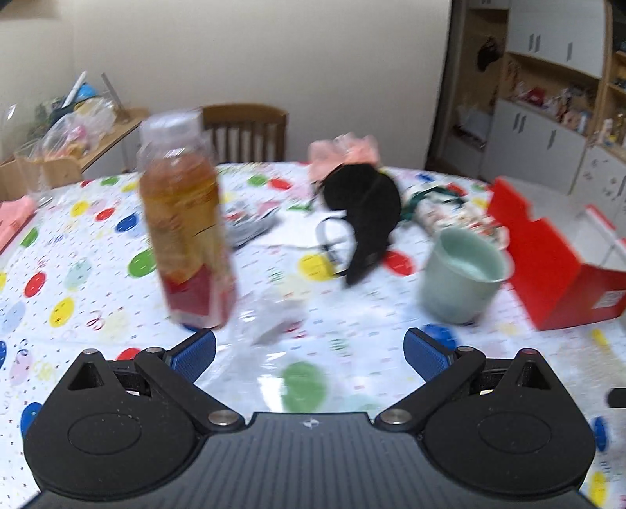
Estimate depth: the juice bottle at <183, 243>. Roughly is fine.
199 millimeters.
please estimate depth for the surface at <285, 186>
Roughly is fine.
500 millimeters.
Looking at this photo, is the surface at <459, 164> farther from the camera than the wooden chair at <245, 130>?
Yes.
what depth is the black face mask at <368, 212> at
Roughly is fine.
313 millimeters.
Camera distance of the surface at <223, 170>? Roughly is fine.
541 millimeters.
